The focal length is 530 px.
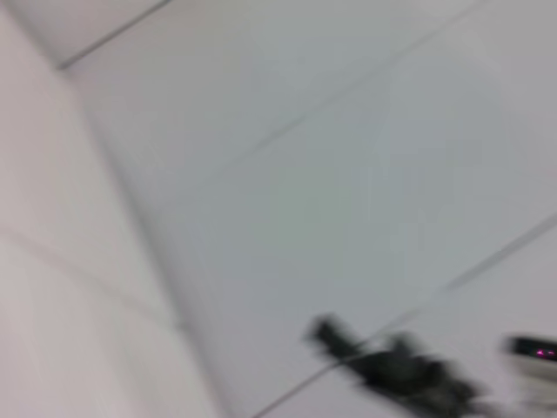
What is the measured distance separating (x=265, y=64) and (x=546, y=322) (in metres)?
0.591

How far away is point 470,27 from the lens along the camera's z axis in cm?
87.9

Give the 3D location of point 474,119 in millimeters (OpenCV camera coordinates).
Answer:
(308, -141, 816)

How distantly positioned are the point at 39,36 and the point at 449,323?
85.1 cm

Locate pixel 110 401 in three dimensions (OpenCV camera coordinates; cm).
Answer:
(-14.8, 17.4, 49.1)

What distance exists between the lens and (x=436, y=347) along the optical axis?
0.712 m

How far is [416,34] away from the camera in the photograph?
892 mm

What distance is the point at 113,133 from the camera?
94.2 cm

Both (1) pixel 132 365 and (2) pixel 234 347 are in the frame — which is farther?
(2) pixel 234 347

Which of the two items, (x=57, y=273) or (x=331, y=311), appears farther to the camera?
(x=331, y=311)

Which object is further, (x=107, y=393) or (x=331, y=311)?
(x=331, y=311)

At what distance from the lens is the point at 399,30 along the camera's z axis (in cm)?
90.0

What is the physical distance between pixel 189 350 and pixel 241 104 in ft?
1.355

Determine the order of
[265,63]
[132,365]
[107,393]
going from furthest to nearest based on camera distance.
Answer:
1. [265,63]
2. [132,365]
3. [107,393]

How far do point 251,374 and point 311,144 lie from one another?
0.364 meters

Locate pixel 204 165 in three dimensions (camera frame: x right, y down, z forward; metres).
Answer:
(-0.113, -0.077, 0.883)

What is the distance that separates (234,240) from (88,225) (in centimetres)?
21.5

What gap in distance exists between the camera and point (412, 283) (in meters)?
0.747

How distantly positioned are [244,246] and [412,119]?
330mm

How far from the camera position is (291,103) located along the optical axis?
34.97 inches

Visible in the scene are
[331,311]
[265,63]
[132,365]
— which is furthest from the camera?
[265,63]

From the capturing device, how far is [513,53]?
0.848m

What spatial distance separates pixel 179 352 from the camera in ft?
2.530
